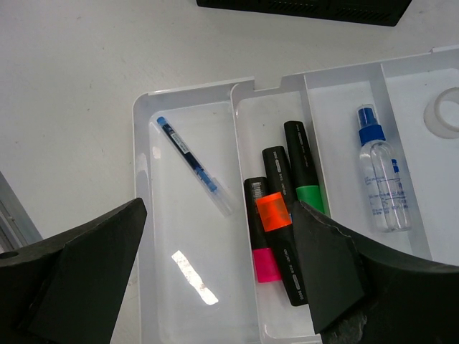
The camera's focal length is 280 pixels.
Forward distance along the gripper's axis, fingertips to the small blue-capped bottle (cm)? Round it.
10 cm
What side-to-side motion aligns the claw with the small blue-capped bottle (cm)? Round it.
right by 15 cm
